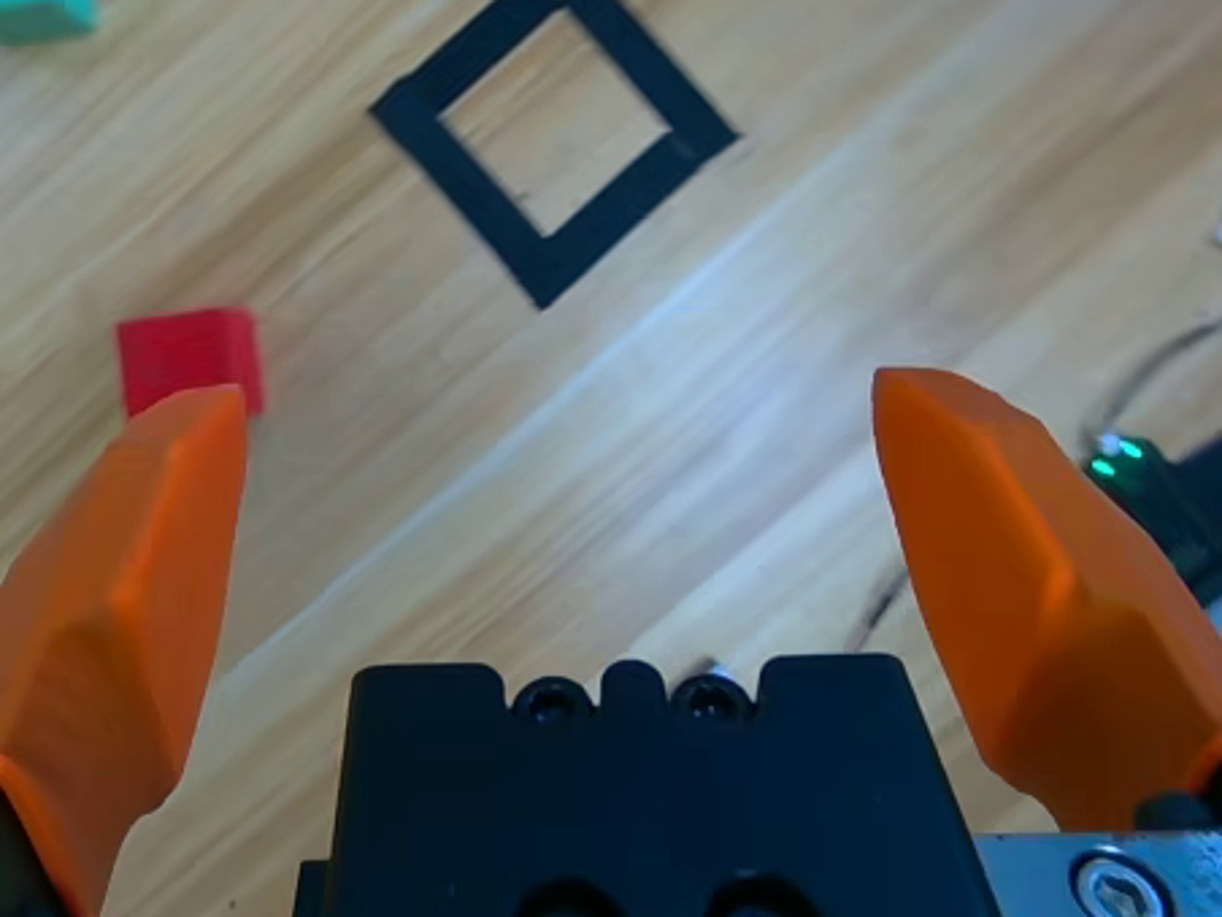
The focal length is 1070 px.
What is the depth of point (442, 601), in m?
0.406
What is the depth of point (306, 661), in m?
0.408
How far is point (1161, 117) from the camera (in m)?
0.393
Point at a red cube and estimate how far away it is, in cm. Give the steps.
Location: (187, 350)
Endpoints: (122, 375), (259, 359)
Span in pixels = sqrt((259 - 122)^2 + (375 - 359)^2) = 138 px
Physical span: about 4.8 cm
Depth = focal length * physical span / span in pixels = 1070 * 4.8 / 138 = 37.2 cm
